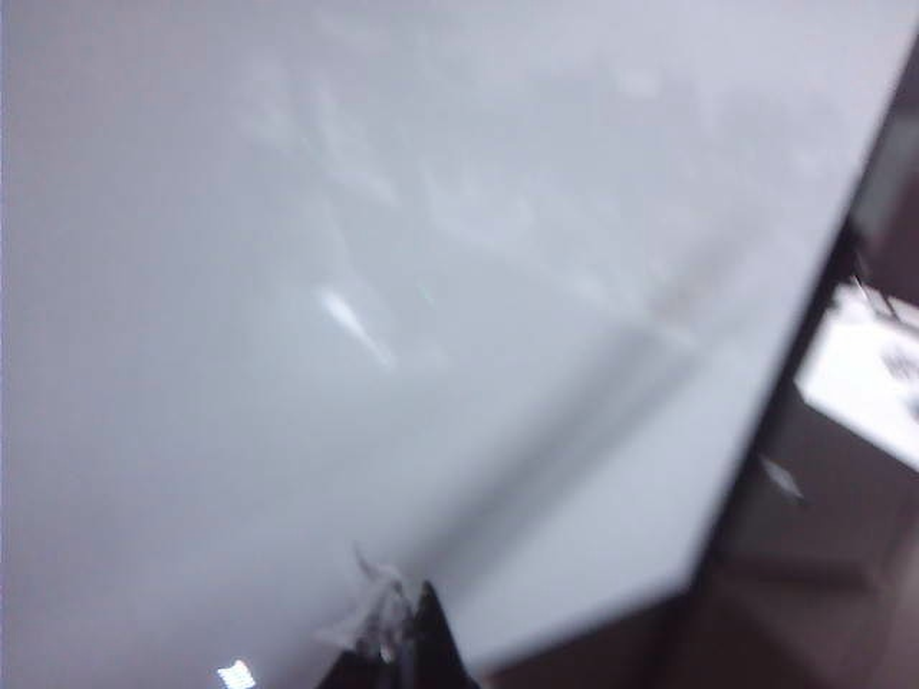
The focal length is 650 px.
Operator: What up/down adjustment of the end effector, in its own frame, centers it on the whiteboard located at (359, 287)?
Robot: 7.8 cm down
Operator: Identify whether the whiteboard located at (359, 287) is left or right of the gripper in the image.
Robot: left
